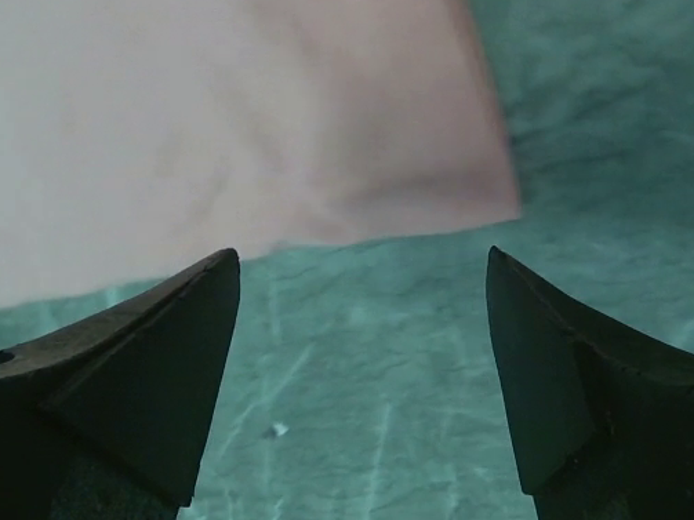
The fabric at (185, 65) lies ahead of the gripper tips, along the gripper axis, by 0.066 meters.
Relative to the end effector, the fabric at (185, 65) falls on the left.
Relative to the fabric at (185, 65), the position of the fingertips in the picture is lower.
